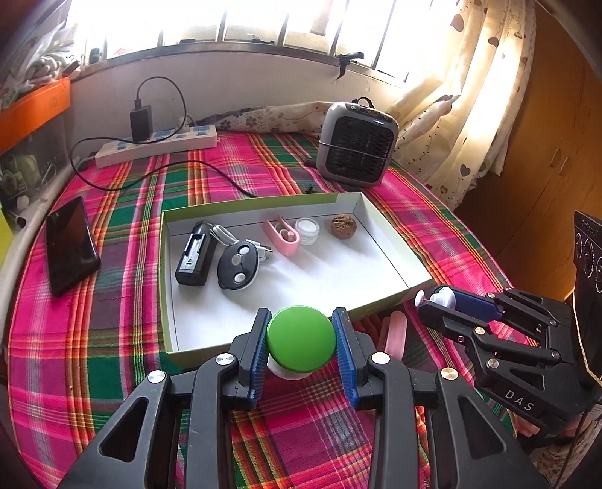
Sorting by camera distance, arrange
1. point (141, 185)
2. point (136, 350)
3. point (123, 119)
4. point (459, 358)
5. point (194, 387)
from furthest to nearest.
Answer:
point (123, 119) → point (141, 185) → point (459, 358) → point (136, 350) → point (194, 387)

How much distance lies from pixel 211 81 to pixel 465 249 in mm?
616

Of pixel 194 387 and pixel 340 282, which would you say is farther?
pixel 340 282

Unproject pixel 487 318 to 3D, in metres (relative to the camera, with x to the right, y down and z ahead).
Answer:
(0.140, 0.047, 0.128)

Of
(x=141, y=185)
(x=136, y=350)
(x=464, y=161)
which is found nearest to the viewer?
(x=136, y=350)

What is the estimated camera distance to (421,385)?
0.214ft

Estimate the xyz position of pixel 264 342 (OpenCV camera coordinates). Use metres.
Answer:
(-0.016, 0.039, 0.097)

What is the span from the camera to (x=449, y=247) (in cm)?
32.1

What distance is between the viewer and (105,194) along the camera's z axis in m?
0.247

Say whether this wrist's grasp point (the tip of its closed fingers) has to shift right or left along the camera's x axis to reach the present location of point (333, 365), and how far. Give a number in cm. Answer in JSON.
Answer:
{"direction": "right", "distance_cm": 2.7}

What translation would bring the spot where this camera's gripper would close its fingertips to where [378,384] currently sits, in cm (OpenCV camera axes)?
(2.7, 1.0, -6.2)

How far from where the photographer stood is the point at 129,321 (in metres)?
0.154

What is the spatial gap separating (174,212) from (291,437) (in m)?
0.223

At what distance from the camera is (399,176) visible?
470mm

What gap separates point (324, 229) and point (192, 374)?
8.99 inches

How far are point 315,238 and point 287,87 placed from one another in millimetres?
441

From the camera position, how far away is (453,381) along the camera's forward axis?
5.9 centimetres

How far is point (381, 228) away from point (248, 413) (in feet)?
0.784

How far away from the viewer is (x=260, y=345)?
3.55 inches

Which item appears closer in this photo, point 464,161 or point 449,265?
point 449,265

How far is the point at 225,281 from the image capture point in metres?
0.191

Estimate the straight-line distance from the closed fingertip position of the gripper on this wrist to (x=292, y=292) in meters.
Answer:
0.080

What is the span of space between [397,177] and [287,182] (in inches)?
10.73

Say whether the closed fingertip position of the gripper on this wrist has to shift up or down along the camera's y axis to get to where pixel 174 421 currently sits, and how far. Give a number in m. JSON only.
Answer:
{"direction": "down", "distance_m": 0.024}

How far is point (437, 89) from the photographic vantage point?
0.431 m

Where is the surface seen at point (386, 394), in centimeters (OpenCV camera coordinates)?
(2.7, 4.3, 6.0)

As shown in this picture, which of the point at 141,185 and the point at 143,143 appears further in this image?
the point at 143,143
